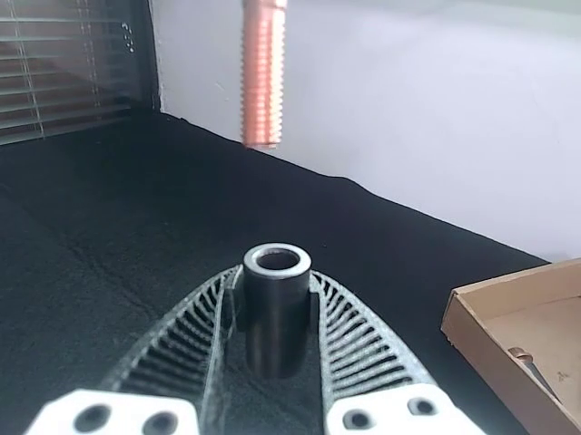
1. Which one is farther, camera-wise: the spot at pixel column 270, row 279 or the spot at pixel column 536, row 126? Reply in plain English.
The more distant is the spot at pixel column 536, row 126.
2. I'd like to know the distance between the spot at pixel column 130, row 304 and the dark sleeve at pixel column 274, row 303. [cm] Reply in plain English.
Approximately 28.6 centimetres.
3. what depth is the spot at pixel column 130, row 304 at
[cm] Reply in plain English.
Around 36.6 centimetres.
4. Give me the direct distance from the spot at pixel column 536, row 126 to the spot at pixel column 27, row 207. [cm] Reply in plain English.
54.6 centimetres
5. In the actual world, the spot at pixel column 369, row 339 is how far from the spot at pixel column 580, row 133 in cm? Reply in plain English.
roughly 37.5 centimetres
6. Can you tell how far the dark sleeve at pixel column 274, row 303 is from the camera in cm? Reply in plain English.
Approximately 11.9 centimetres.
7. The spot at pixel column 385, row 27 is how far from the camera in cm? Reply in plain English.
I'd say 43.4 centimetres.
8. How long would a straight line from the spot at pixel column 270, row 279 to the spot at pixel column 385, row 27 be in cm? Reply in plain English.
Close to 39.7 centimetres.
